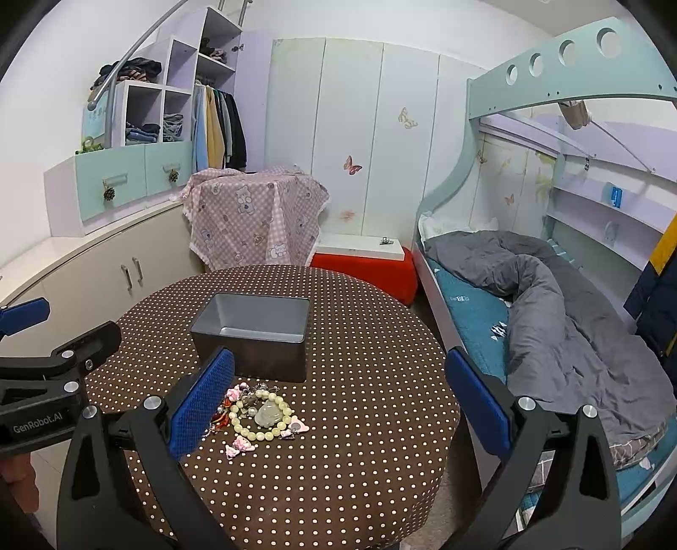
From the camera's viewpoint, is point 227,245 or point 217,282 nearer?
point 217,282

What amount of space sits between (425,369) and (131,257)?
101.0cm

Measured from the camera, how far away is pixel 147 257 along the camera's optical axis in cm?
84.7

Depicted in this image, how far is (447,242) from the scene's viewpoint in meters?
1.455

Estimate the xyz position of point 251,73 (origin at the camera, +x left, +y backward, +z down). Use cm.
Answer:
(58.4, -130.8, -137.0)

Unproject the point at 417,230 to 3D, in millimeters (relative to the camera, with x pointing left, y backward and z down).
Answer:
(-558, -1751, -318)

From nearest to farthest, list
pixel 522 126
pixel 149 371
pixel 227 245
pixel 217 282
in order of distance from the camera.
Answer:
1. pixel 149 371
2. pixel 217 282
3. pixel 227 245
4. pixel 522 126

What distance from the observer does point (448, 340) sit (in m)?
0.985

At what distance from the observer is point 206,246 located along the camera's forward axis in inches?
46.88

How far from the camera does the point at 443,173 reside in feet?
5.288

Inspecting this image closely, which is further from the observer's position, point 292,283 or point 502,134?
point 502,134

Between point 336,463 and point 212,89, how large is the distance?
5.453ft

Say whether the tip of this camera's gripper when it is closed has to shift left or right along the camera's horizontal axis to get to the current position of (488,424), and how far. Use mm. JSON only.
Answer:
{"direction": "right", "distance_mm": 48}

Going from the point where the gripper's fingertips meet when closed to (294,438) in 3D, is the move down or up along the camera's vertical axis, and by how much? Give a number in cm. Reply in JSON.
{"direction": "down", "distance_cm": 13.3}

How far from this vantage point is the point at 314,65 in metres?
1.344

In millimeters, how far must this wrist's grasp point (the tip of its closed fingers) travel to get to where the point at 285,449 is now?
176

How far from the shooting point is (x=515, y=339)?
65.2cm

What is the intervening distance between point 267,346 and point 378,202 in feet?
5.361

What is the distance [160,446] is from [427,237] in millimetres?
1691

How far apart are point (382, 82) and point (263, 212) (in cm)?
121.5

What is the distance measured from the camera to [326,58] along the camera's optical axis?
1.313 m

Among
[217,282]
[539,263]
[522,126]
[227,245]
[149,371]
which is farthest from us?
[522,126]

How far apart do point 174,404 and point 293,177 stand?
1.387 metres

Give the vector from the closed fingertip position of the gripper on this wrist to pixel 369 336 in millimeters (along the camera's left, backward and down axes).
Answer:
(-48, -270, 59)

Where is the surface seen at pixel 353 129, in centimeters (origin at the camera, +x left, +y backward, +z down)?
(-10.7, -154.8, -97.4)

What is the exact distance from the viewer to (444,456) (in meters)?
0.213

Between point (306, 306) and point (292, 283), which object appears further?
point (292, 283)
